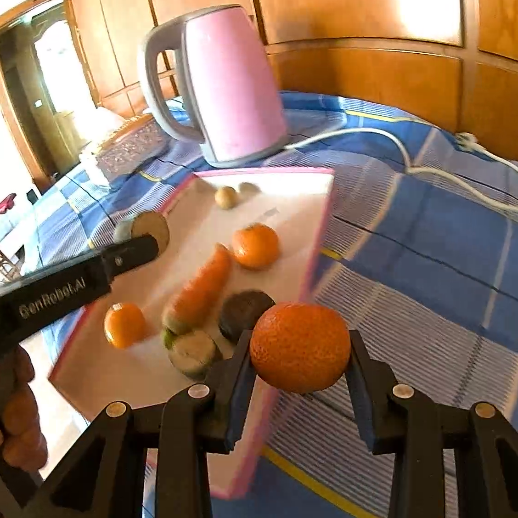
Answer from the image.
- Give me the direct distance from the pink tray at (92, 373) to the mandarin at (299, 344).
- approx. 21 cm
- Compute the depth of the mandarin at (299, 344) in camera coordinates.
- approx. 9 cm
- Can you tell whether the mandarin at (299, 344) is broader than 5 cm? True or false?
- false
